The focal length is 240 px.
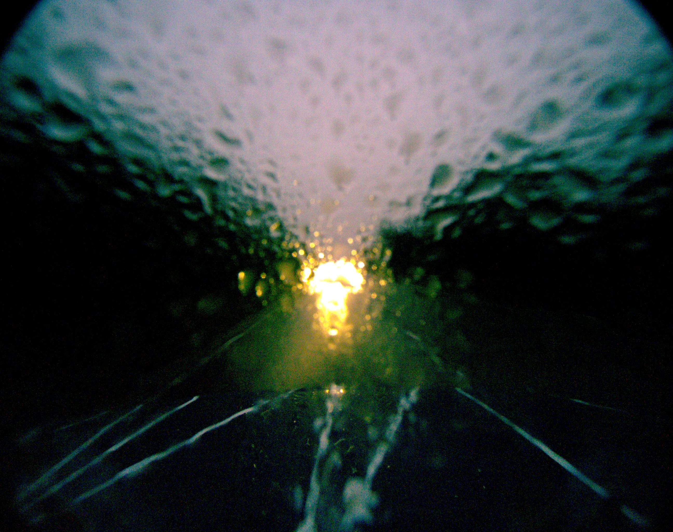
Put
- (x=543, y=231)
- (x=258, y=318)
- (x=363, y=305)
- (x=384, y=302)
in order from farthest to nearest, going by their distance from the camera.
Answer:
(x=543, y=231) > (x=384, y=302) > (x=363, y=305) > (x=258, y=318)

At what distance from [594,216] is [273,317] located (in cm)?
1532

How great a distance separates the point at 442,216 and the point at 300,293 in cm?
1908

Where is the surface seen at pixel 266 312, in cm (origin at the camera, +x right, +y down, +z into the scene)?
(-280, 171, 925)

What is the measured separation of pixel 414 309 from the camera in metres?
8.54

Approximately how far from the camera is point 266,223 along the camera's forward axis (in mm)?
60420

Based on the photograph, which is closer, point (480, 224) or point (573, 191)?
point (573, 191)

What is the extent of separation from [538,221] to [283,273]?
38.8 meters

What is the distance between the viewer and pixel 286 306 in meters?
10.2

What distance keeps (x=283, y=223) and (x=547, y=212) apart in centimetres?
6188

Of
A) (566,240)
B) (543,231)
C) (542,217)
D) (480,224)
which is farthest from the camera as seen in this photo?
(480,224)

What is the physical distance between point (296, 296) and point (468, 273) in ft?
40.6

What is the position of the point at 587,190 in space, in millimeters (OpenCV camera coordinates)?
(10838, -3373, 10239)

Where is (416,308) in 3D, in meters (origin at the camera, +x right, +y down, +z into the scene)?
(2.92, 1.47, 8.80)

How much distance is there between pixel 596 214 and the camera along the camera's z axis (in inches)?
491

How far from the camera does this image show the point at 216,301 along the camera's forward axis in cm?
1653

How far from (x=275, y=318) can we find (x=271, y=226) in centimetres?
5790

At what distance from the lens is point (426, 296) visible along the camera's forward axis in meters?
11.7

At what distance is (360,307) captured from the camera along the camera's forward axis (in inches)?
362

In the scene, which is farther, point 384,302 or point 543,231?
point 543,231

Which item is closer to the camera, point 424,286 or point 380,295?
point 380,295

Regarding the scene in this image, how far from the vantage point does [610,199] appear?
988 centimetres

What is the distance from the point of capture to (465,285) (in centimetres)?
1558
